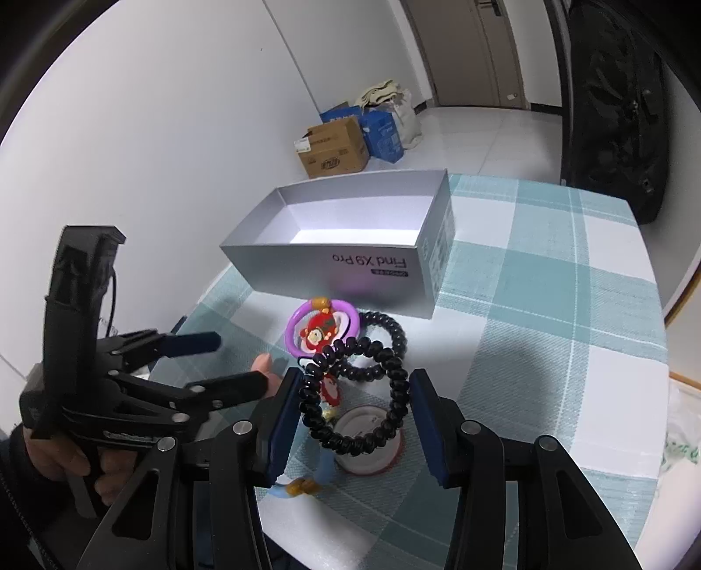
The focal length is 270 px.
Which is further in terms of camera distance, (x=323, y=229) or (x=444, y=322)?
(x=323, y=229)

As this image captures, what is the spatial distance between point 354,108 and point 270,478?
1.365m

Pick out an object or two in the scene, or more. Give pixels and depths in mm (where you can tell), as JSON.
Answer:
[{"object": "red charm", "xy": [322, 331], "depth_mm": 164}, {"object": "black spiral-cord bracelet", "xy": [351, 395]}, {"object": "teal checked tablecloth", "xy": [548, 316], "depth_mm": 143}, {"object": "round white tin", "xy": [371, 462], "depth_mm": 127}, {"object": "open silver cardboard box", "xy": [351, 263], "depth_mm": 162}]

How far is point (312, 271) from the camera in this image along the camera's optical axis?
18.6 cm

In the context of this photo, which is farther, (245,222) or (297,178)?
(297,178)

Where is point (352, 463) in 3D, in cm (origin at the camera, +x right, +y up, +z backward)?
(-0.3, -8.6, -12.9)

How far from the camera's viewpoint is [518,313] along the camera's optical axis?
15.3 cm

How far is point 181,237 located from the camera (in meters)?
0.815

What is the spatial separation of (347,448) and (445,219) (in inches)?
6.25

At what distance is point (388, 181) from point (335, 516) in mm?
239

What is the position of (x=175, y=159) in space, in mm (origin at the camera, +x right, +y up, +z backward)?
(-645, 510, -687)

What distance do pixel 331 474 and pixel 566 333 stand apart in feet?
0.527

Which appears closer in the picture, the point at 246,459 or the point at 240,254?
the point at 246,459

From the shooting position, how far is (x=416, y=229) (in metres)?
0.231

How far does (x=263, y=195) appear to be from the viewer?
1045 mm

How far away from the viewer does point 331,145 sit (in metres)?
0.977

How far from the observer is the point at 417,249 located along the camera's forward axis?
0.132 meters

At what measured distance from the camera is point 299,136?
1.083 meters
